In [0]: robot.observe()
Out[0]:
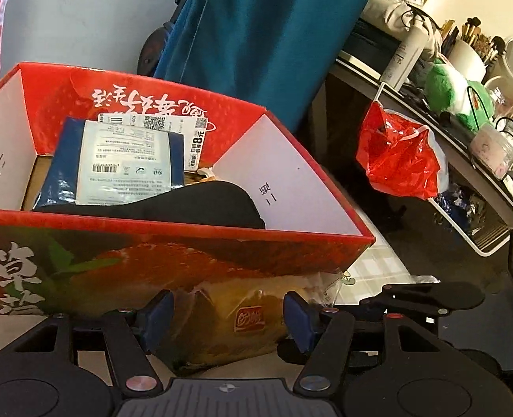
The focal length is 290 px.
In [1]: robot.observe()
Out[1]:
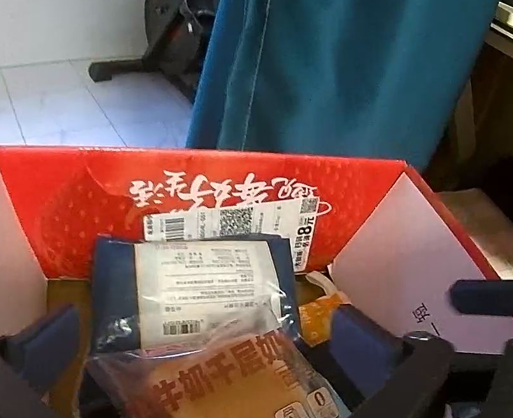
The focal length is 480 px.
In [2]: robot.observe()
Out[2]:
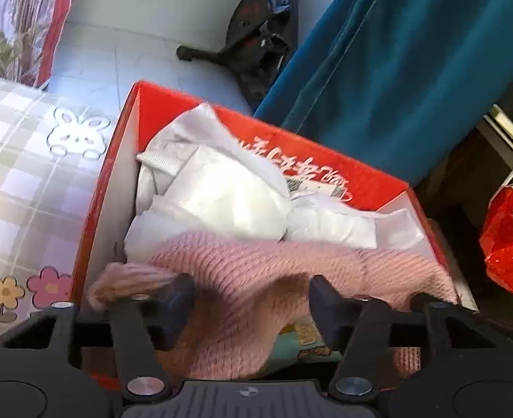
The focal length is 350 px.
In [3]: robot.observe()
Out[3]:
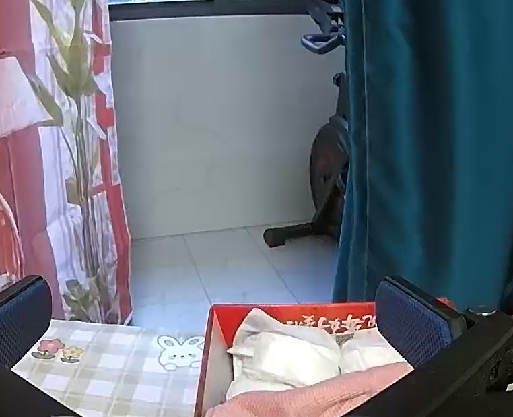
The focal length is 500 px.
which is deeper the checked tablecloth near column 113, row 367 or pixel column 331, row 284 Pixel column 331, row 284.
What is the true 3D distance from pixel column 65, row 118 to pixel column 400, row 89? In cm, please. Somewhere around 61.8 centimeters.
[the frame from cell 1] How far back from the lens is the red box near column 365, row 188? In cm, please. 35.8 centimeters or so.
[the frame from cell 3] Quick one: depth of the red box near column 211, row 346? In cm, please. Close to 54.4 centimeters.
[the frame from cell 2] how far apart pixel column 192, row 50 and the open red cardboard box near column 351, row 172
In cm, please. It comes to 160.2 centimeters.
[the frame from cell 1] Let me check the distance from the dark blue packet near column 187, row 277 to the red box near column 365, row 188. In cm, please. About 15.6 centimeters apart.
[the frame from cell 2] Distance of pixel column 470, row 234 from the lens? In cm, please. Somewhere near 81.7 centimeters.
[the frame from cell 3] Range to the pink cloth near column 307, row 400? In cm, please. Estimated at 43.4 centimeters.
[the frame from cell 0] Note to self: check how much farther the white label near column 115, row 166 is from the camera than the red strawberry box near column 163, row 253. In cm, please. Around 11.2 centimeters, I think.
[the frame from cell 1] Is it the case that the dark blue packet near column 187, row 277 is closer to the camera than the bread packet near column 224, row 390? Nope.
